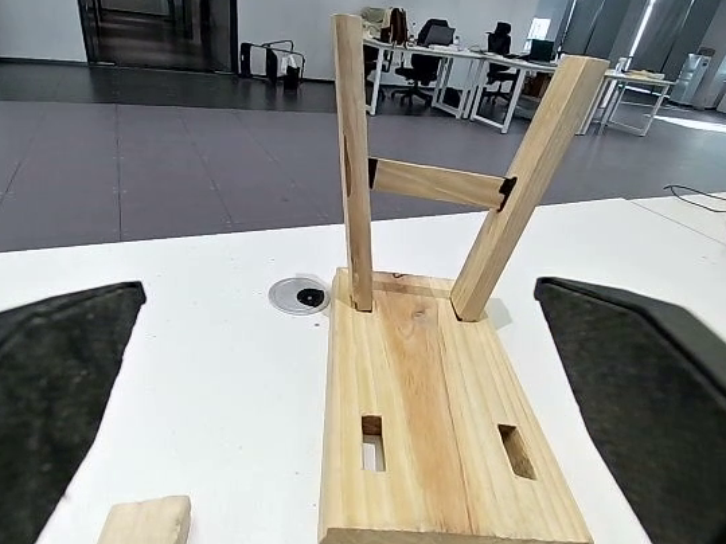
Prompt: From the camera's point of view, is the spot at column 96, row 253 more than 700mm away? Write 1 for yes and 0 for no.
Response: 0

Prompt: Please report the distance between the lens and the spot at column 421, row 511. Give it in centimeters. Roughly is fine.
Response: Roughly 21cm.

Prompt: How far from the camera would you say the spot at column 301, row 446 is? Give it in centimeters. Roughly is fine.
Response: Roughly 26cm from the viewpoint.

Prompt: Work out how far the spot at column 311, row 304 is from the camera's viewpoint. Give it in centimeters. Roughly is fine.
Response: I'd estimate 40cm.

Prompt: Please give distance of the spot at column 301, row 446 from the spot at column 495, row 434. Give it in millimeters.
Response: Roughly 126mm.

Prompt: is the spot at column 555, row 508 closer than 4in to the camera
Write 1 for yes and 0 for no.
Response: 0

